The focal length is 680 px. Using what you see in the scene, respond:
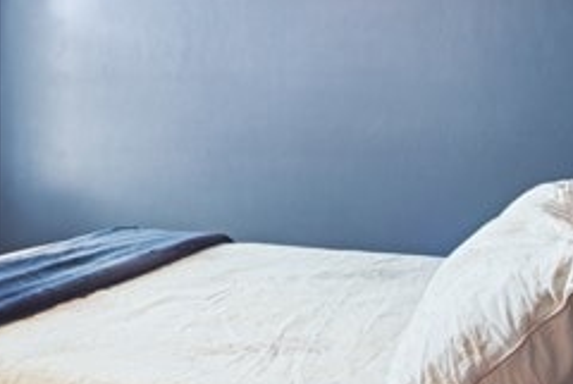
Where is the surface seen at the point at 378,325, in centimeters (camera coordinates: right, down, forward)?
(21, 32, 173)

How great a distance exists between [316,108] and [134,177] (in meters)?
1.09

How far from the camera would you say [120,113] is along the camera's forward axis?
362 cm

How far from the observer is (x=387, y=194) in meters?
3.15

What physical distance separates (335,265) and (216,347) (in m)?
0.97

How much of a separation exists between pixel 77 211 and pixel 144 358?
2.57m

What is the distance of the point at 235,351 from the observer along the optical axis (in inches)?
58.7

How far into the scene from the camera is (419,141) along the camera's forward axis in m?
3.08

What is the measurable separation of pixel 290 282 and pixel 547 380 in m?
1.12

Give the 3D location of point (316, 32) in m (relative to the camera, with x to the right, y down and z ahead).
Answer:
(0.12, -0.76, 3.20)

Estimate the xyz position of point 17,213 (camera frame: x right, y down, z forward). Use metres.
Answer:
(-1.63, 0.13, 3.92)

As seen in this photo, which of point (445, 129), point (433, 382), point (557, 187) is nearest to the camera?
point (433, 382)

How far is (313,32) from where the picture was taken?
3.20 meters

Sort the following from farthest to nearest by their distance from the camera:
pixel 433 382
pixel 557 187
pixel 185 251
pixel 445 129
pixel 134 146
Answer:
1. pixel 134 146
2. pixel 445 129
3. pixel 185 251
4. pixel 557 187
5. pixel 433 382

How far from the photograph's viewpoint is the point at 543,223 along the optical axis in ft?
4.55

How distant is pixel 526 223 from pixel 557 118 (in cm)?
156

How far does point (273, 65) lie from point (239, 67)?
0.18 meters

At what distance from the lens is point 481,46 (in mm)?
2958

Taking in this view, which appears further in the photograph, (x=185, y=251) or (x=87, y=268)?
(x=185, y=251)

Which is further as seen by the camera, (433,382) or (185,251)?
(185,251)

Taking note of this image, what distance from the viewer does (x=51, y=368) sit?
1.31 metres

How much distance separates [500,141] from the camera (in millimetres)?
2960
